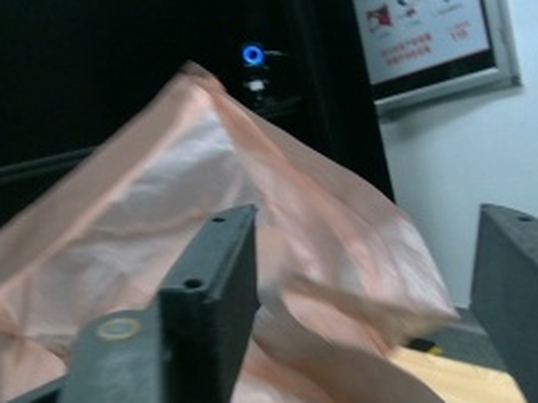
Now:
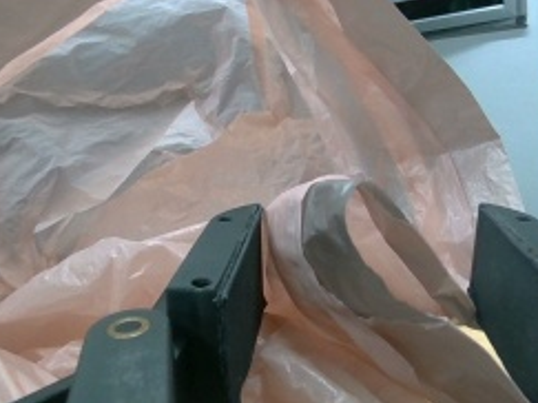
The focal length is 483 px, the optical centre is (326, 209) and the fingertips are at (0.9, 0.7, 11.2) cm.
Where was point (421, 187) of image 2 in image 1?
[363, 260]
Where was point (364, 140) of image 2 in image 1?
[316, 234]
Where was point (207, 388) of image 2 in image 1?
[199, 391]
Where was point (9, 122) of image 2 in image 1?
[89, 249]
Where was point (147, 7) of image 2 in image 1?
[173, 162]
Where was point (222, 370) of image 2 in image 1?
[214, 372]
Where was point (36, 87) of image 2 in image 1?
[104, 224]
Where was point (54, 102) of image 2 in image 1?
[116, 233]
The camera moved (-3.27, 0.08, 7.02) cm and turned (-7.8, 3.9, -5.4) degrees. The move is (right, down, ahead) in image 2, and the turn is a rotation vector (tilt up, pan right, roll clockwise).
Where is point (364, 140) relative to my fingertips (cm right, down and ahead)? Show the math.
Same point in image 1: (316, 234)
Lens distortion: small
With the camera's turn undone = (316, 234) rotated by (7.8, -3.9, 5.4) degrees = (284, 166)
Parallax in x = 284 - 364 = -80 px
Pixels from centre = 284 - 326 = -42 px
Depth = (focal length × move right - pixels from centre × move ahead) / parallax = (483 × (-3.27) - (-42) × 7.02) / (-80) = (-1579.41 - (-294.84)) / (-80) = -1284.57 / (-80) = 16.1 cm
Right of the camera = (x - centre x) × depth / focal length = (364 - 326) × 16.1 / 483 = 1.3 cm
Down from the camera = (y - centre y) × depth / focal length = (140 - 209) × 16.1 / 483 = -2.3 cm
From the fingertips = (right, down, depth) - fingertips = (1.3, -2.3, 16.1) - (0.9, 0.7, 11.2) = (0.4, -3.0, 4.9) cm
Between the fingers? no
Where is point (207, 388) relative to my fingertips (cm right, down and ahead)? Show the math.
Same point in image 1: (199, 391)
Lens distortion: small
With the camera's turn undone = (199, 391) rotated by (7.8, -3.9, 5.4) degrees = (156, 308)
Parallax in y = 308 - 388 = -80 px
Pixels from centre = 308 - 209 = 99 px
Depth = (focal length × move down - pixels from centre × move ahead) / parallax = (483 × 0.08 - 99 × 7.02) / (-80) = (38.64 - 694.98) / (-80) = -656.34 / (-80) = 8.2 cm
Right of the camera = (x - centre x) × depth / focal length = (207 - 326) × 8.2 / 483 = -2.0 cm
Down from the camera = (y - centre y) × depth / focal length = (388 - 209) × 8.2 / 483 = 3.0 cm
From the fingertips = (right, down, depth) - fingertips = (-2.0, 3.0, 8.2) - (0.9, 0.7, 11.2) = (-2.9, 2.3, -3.0) cm
Between the fingers? maybe
